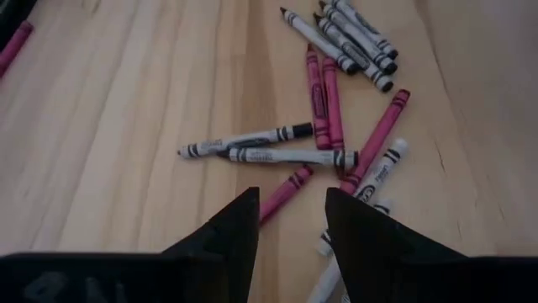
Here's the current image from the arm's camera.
Relative to the jaws, the side-to-side position of the silver-white crayon at column 387, row 46 is 7.2 centimeters right.
For a straight-on approach to the silver-grey crayon at column 256, row 139, shift the end effector 2.0 centimeters left and 0.3 centimeters up.
In the eye-in-hand camera, the up/down gap between the gripper's aim and the pink crayon at column 374, row 143 is 0.5 centimeters up.
Relative to the gripper, the pink crayon at column 374, row 143 is on the right.
In the gripper's forward direction, the gap from the tips to the silver-white crayon at column 387, row 46 measures 11.0 centimeters.
